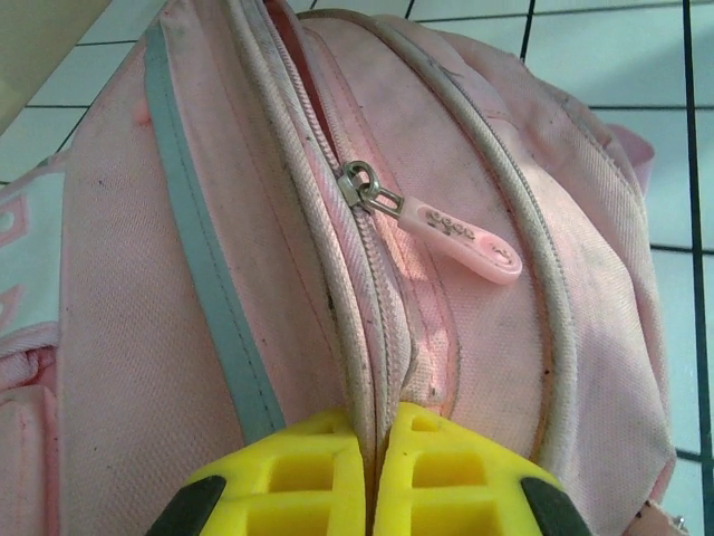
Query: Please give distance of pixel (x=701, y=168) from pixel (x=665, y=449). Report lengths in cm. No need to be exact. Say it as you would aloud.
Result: nineteen centimetres
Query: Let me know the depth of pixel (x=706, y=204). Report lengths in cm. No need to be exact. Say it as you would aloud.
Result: twenty-three centimetres
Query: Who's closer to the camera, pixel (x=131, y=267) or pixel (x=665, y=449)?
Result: pixel (x=665, y=449)
